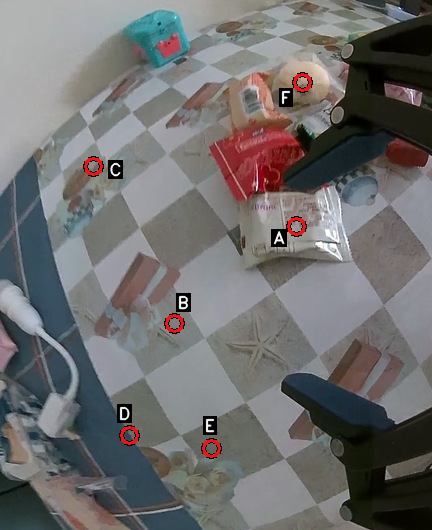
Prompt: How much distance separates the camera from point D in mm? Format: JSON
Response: {"result_mm": 193}

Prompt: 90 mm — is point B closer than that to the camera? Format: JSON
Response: {"result": false}

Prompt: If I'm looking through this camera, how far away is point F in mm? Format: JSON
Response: {"result_mm": 199}

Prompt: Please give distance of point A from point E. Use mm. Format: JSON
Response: {"result_mm": 194}

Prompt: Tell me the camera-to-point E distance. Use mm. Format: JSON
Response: {"result_mm": 173}

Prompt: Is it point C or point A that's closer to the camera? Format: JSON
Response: {"result": "point A"}

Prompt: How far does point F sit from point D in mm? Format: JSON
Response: {"result_mm": 387}

